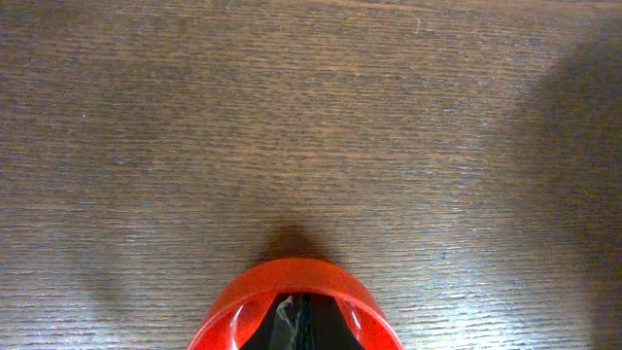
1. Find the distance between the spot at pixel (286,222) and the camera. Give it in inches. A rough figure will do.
4 in.
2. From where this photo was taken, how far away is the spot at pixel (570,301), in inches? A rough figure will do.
4 in.
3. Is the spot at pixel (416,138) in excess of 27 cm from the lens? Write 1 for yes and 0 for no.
0
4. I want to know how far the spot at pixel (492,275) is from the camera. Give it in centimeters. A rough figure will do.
11 cm.
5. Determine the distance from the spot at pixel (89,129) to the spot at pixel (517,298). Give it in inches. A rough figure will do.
6 in.
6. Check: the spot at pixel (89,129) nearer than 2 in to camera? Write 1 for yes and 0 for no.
0
